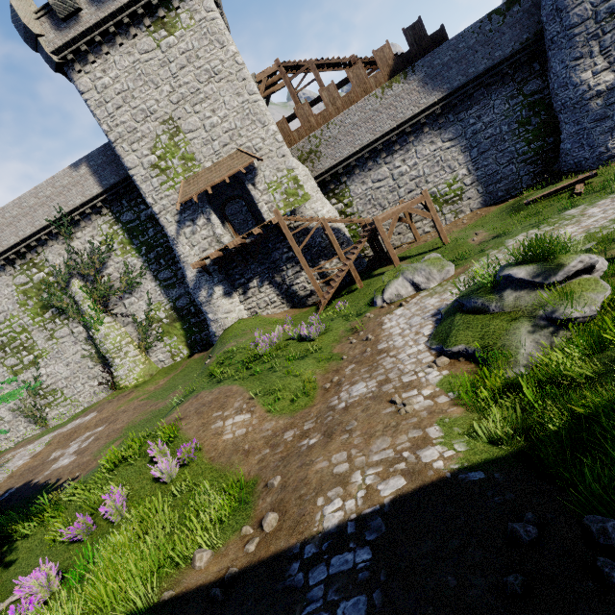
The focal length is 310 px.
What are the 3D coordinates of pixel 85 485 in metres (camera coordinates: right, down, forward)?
(-6.59, 5.28, 9.11)

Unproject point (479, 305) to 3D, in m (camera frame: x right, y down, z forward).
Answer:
(4.46, -0.06, 8.00)

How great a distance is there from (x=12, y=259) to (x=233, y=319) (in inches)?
722

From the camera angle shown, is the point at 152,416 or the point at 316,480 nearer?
the point at 316,480

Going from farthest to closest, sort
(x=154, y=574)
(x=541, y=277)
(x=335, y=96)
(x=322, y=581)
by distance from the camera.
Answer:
(x=335, y=96) > (x=541, y=277) > (x=154, y=574) > (x=322, y=581)

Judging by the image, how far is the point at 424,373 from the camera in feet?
24.8

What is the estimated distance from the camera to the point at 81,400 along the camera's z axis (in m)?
26.2

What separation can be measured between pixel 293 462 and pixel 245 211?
25405 mm

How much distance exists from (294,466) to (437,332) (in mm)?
5433

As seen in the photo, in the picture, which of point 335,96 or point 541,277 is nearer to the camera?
point 541,277

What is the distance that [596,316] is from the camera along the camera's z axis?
611 cm

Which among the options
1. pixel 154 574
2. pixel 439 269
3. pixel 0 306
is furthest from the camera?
pixel 0 306

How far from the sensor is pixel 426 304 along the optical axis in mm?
11805

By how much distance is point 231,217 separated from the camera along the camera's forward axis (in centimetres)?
2828

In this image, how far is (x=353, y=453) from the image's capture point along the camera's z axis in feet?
19.0

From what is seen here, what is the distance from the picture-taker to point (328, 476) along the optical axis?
5.49 meters

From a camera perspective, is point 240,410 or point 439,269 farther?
point 439,269

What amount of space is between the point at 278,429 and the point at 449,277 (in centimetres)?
963

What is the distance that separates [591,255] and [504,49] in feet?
60.2

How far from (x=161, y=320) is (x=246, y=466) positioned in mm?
20591

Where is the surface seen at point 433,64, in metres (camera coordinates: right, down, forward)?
(7.71, -14.79, 18.75)

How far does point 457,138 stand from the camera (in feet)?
66.0

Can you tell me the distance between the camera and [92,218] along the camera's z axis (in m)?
23.1
